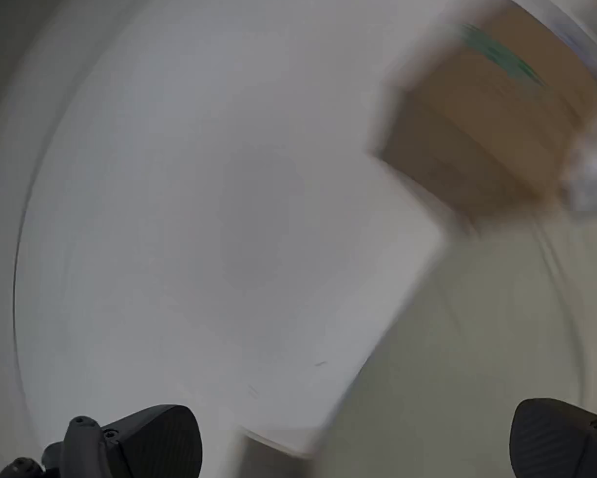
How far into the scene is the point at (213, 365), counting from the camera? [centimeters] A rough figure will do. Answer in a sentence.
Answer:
From the viewpoint of this photo, the point at (213, 365) is 130 centimeters away.
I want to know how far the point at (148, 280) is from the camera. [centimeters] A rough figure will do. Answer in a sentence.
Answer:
The z-distance from the camera to the point at (148, 280) is 136 centimeters.
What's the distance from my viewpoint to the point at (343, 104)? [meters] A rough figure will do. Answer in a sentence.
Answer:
Measured from the camera, the point at (343, 104) is 1.15 meters away.
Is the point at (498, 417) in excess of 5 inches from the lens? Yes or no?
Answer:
yes
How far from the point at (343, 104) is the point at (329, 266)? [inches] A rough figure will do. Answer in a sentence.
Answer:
Going straight from the point at (329, 266) to the point at (343, 104) covers 29 inches.
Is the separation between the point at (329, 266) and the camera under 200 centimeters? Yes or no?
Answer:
yes
